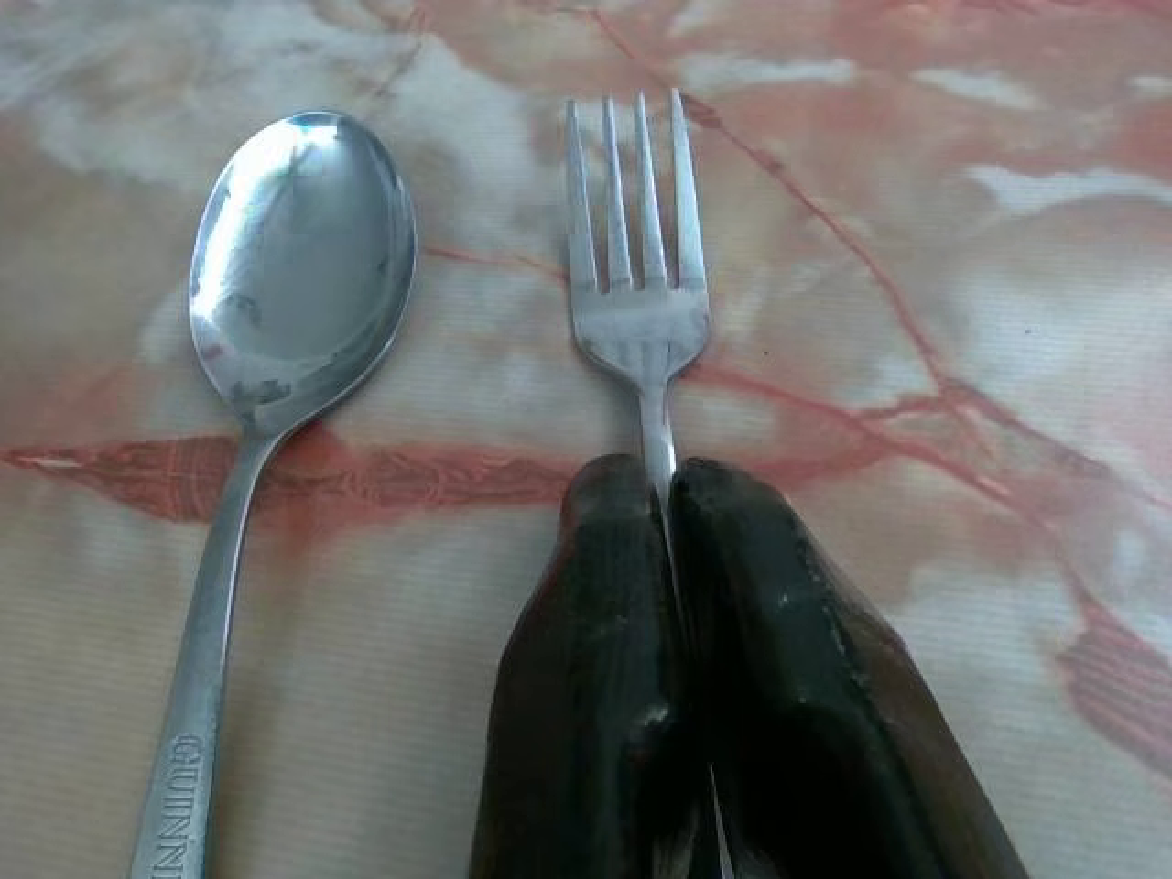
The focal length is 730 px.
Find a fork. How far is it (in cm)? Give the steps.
Pixel: (641, 328)
Endpoints: (573, 309), (706, 296)
Apparent size = sqrt((706 - 573)^2 + (309 - 296)^2) = 134 px
Physical size ≈ 2.4 cm
Distance from the camera = focal length * physical size / apparent size = 730 * 2.4 / 134 = 13.1 cm
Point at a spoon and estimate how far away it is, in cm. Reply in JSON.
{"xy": [275, 348], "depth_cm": 12.4}
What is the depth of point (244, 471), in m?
0.115
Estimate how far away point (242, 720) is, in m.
0.102
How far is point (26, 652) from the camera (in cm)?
11.0
